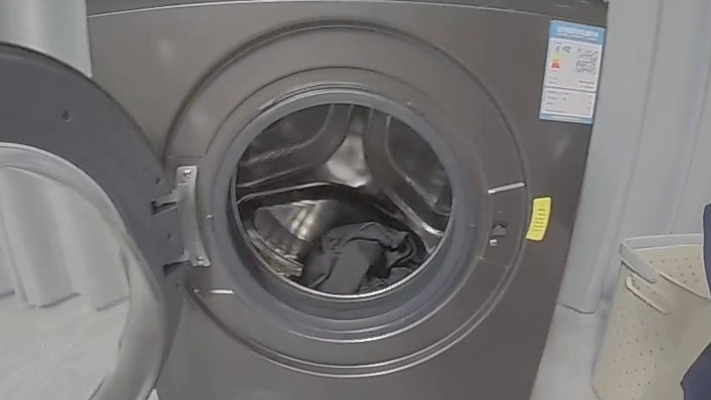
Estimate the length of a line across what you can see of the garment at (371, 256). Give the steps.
Physical size ≈ 20.6 cm
Edges: (304, 265), (419, 250)
Apparent size = √((419 − 304)² + (265 − 250)²) = 116 px
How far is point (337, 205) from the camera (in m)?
0.839
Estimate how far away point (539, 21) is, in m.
0.427
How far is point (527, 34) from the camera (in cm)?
43.3
